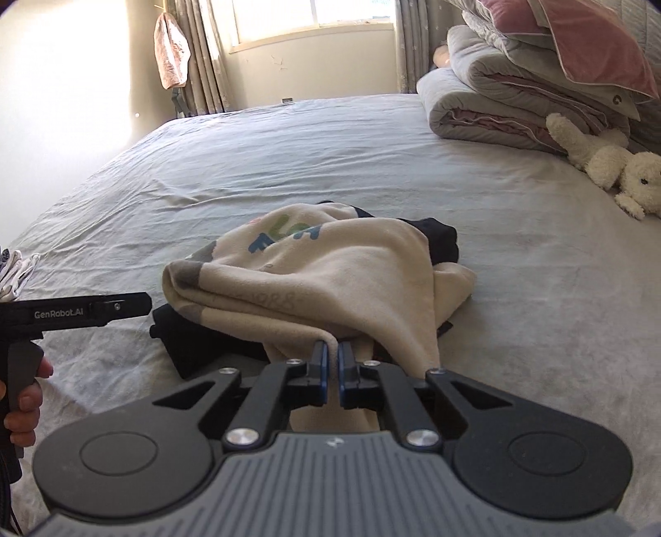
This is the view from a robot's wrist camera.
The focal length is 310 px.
Tell me how far into the scene the spot at pixel x=538, y=226 sits, measured from the camera. Answer in millimetres. Roughly is fine.
Answer:
355
Depth check: which is nearer the camera, the spot at pixel x=531, y=132 or the spot at pixel x=243, y=28?
Answer:
spot at pixel x=531, y=132
Which one is closer to the lens, the spot at pixel x=456, y=424 or the spot at pixel x=309, y=335, in this image?
Answer:
spot at pixel x=456, y=424
Checking: how far is the spot at pixel x=531, y=132 from the spot at pixel x=456, y=424? Answer in millimetres. Roughly is fine.
Answer:
780
quick check: the spot at pixel x=483, y=218 or the spot at pixel x=198, y=164 closer to cam?
Answer:
spot at pixel x=483, y=218
